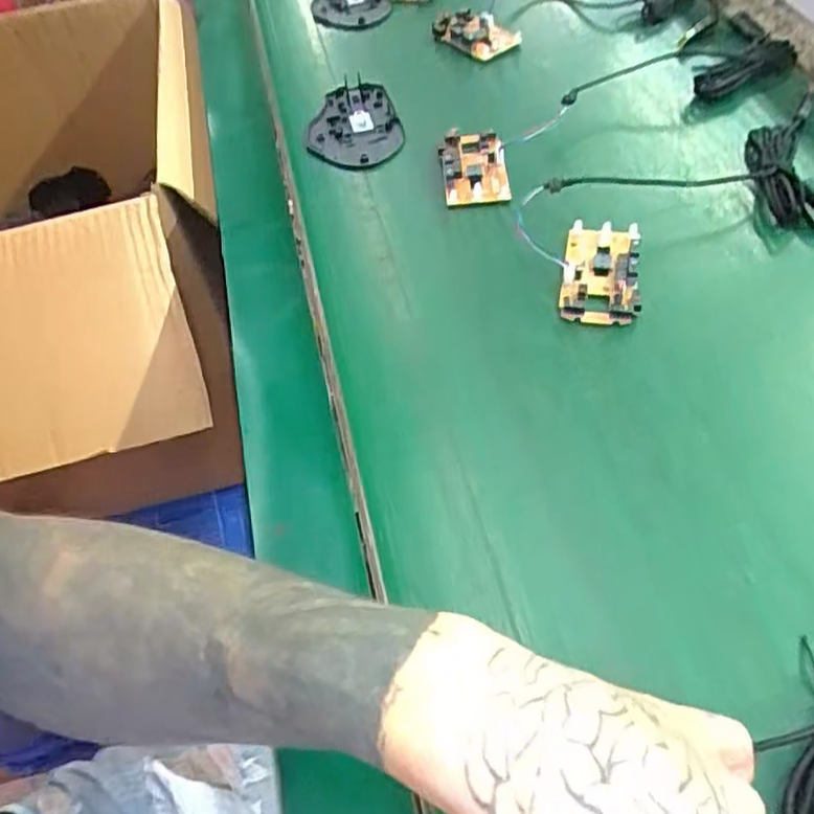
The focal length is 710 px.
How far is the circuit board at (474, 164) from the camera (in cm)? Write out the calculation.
Opposite edges: (455, 130), (455, 207)
True size ≈ 5.5 cm
Size in the image = 207 - 130 = 77 px
Distance = focal length · true size / size in the image = 710 · 5.5 / 77 = 50.7 cm
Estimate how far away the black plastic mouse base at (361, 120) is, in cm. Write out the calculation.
Opposite edges: (306, 131), (404, 131)
True size ≈ 7.7 cm
Size in the image = 404 - 306 = 98 px
Distance = focal length · true size / size in the image = 710 · 7.7 / 98 = 55.8 cm
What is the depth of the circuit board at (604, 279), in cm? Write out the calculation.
Opposite edges: (607, 221), (607, 327)
True size ≈ 6.5 cm
Size in the image = 327 - 221 = 106 px
Distance = focal length · true size / size in the image = 710 · 6.5 / 106 = 43.5 cm
